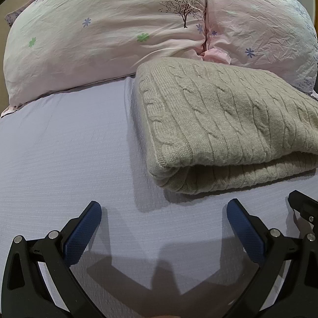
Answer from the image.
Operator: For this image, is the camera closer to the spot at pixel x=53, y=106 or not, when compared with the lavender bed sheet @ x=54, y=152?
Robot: No.
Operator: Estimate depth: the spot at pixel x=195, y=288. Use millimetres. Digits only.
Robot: 84
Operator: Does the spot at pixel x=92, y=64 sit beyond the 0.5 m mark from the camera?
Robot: No.
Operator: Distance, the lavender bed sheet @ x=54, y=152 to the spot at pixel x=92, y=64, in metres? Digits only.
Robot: 0.176
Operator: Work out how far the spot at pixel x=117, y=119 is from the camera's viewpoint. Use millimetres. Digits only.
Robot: 185
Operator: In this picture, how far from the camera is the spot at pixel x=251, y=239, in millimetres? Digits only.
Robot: 71
